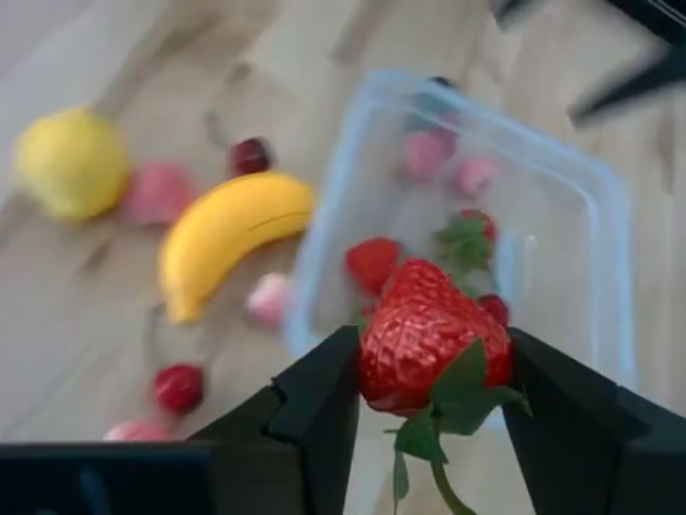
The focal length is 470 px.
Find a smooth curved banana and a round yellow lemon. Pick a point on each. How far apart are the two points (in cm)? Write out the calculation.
Smooth curved banana: pixel (225, 235), depth ≈ 22.4 cm
Round yellow lemon: pixel (70, 159), depth ≈ 20.2 cm
Gap across the image ≈ 6.9 cm
Depth gap = 22.4 − 20.2 = 2.2 cm
Distance = √(gap across the image² + depth gap²) = √(6.9² + 2.2²) = 7.2 cm
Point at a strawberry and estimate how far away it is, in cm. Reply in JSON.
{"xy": [427, 342], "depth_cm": 9.0}
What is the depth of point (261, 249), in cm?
25.4
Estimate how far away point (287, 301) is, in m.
0.250
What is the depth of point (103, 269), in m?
0.223
